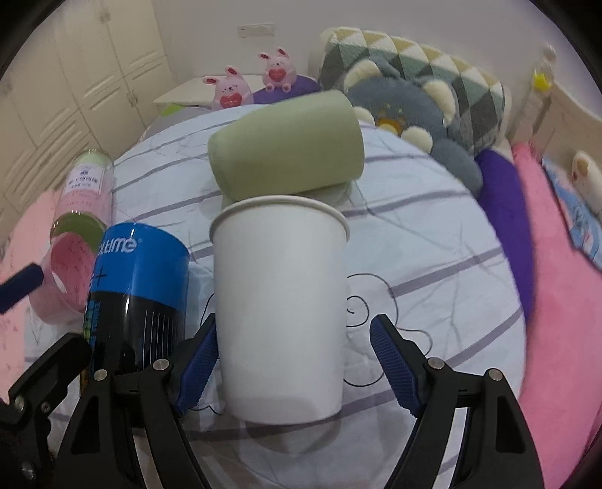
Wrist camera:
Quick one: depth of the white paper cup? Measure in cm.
8.8 centimeters.
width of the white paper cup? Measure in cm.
5.7 centimeters.
